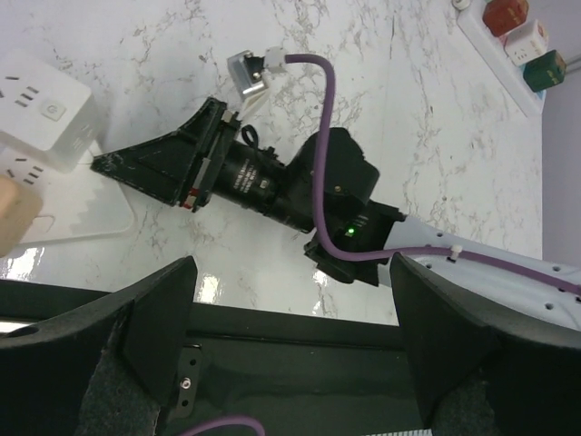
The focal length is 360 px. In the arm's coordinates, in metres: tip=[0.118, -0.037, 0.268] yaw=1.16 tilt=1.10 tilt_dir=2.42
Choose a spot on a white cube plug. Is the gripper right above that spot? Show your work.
White cube plug: pixel (49, 113)
Where the gripper would land: (166, 267)
Offset right in the picture ≈ -0.106 m
Offset up in the picture ≈ 0.113 m
Picture right, in the arm's axes = (cos(yaw), sin(yaw)) = (cos(1.16), sin(1.16)) = (0.399, 0.917)
Picture up, in the arm's axes = (-sin(yaw), cos(yaw)) = (-0.917, 0.399)
Move = offset right × picture right + offset up × picture up = -0.106 × (0.399, 0.917) + 0.113 × (-0.917, 0.399) = (-0.146, -0.052) m
Target = tip + move = (0.118, -0.037) + (-0.146, -0.052) = (-0.028, -0.089) m
Distance to move = √((-0.146)² + (-0.052)²) = 0.155 m
Lined up (within 0.02 m)? 0.155 ≥ 0.02, so no
